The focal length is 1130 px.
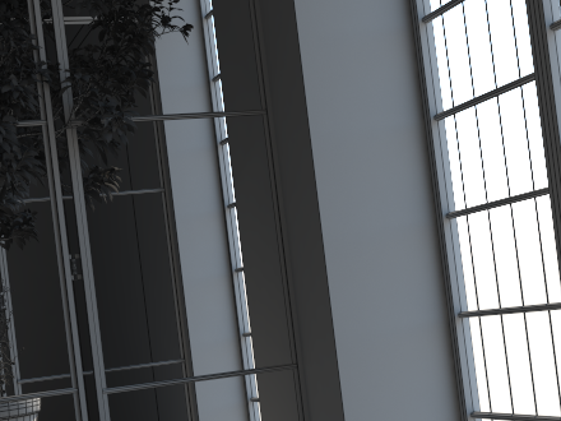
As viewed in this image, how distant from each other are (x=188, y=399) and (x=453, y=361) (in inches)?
112

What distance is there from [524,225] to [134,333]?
4.74 meters

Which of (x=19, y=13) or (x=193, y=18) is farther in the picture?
(x=193, y=18)

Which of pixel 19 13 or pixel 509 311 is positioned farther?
pixel 19 13

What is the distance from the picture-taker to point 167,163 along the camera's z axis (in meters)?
7.34

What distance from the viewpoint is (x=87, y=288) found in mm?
4662

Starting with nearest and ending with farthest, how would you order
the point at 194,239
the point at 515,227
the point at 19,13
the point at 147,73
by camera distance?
the point at 515,227, the point at 19,13, the point at 147,73, the point at 194,239

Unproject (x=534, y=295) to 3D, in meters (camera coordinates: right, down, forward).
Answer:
(0.96, 0.32, 4.30)

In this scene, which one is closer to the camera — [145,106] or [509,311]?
[509,311]

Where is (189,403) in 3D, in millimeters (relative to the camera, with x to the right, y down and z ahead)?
(-592, 1254, 7256)

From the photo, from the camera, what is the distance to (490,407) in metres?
4.63

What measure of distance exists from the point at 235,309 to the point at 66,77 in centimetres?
295

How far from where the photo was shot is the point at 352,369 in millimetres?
4644

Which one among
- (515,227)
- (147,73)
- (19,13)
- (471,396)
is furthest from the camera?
(147,73)

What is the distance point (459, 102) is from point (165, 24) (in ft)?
5.33

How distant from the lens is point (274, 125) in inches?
199

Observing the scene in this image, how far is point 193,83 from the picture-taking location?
24.5 feet

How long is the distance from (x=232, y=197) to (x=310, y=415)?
2.63 m

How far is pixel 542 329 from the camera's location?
4.27 metres

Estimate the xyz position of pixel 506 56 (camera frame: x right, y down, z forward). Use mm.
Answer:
(851, -574, 4377)

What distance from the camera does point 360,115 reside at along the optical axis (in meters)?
4.81

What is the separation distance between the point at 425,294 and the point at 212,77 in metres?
3.12

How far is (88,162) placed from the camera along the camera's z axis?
9.47 m
